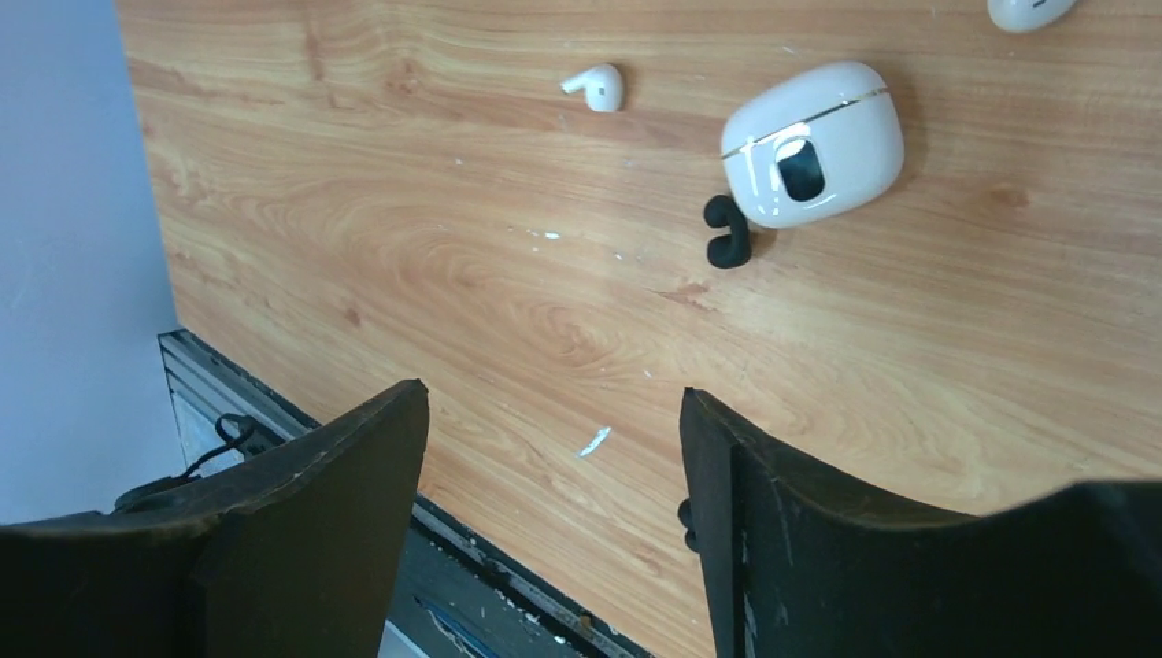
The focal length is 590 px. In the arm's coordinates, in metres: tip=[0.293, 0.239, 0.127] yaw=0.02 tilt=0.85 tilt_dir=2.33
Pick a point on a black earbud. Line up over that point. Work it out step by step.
Black earbud: pixel (728, 250)
Where the gripper would land: (732, 305)
Offset right in the image ≈ 0.003 m
Offset up in the image ≈ 0.024 m
Image right, in the arm's axes = (cos(yaw), sin(yaw)) = (cos(0.02), sin(0.02)) = (1.000, 0.020)
Image up, in the arm's axes = (-sin(yaw), cos(yaw)) = (-0.020, 1.000)
Move = offset right * image right + offset up * image up = 0.003 * (1.000, 0.020) + 0.024 * (-0.020, 1.000) = (0.003, 0.024) m
Target = tip + move = (0.293, 0.239) + (0.003, 0.024) = (0.296, 0.263) m
Length of the move = sqrt(0.003^2 + 0.024^2) = 0.024 m
Already lined up (within 0.02 m)? 0.024 >= 0.02, so no
